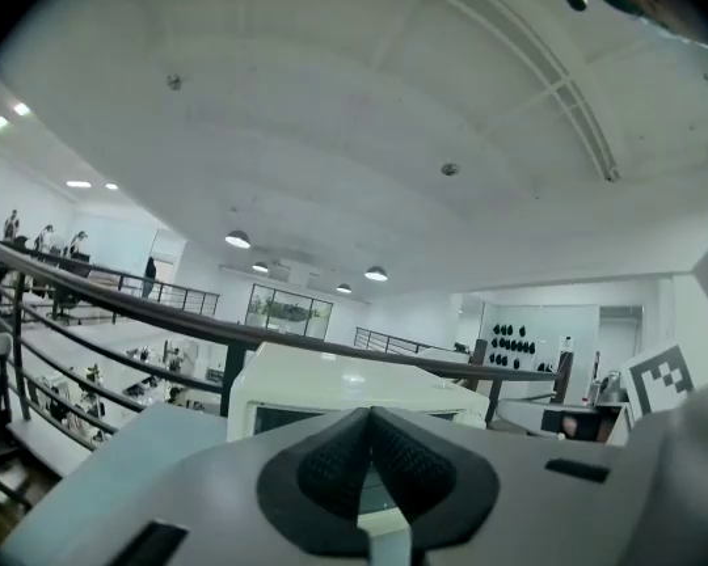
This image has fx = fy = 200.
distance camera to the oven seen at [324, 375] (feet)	0.9
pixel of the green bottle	Not in this picture.
